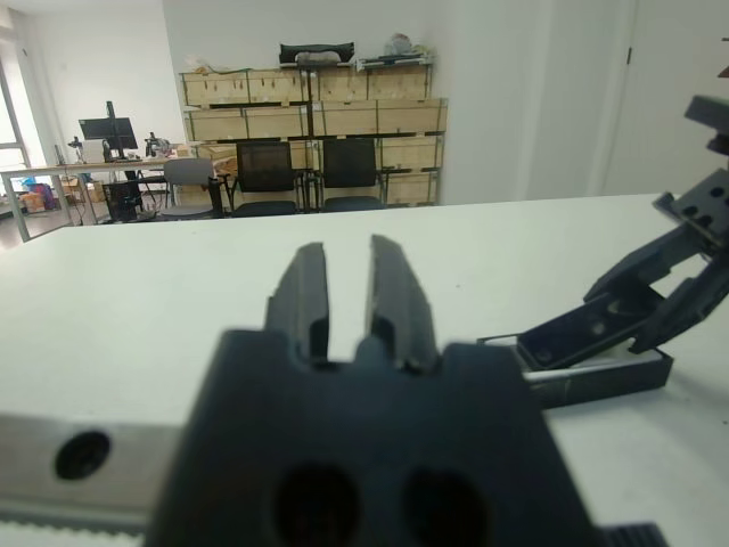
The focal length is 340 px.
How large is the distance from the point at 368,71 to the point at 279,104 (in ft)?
2.474

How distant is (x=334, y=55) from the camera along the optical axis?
8.417 ft

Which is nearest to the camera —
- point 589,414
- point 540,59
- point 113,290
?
point 589,414

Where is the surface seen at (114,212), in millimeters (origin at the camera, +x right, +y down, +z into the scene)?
(-2325, -633, 3393)

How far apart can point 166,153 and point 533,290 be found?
385.5cm

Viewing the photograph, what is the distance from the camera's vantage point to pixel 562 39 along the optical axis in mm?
2279

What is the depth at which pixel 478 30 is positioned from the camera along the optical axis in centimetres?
239.2

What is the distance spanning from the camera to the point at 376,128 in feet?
9.100

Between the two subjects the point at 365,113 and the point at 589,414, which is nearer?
the point at 589,414

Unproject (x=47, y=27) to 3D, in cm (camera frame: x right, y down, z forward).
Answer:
(-321.6, -267.7, 347.5)

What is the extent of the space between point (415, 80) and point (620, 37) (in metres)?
1.381

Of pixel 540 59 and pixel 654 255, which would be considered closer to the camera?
pixel 654 255

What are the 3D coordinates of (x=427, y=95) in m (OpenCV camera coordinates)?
(0.689, -1.488, 2.777)

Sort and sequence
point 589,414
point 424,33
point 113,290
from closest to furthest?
1. point 589,414
2. point 113,290
3. point 424,33

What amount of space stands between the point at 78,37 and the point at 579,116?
4.895 meters

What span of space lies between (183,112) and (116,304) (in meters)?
2.873

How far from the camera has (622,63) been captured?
7.313 ft

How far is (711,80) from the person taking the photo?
5.242 feet

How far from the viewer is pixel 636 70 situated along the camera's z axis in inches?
82.17

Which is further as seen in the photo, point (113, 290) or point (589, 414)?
point (113, 290)

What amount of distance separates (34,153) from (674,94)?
5908mm

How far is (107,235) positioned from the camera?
0.655 meters

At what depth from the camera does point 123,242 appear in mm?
609
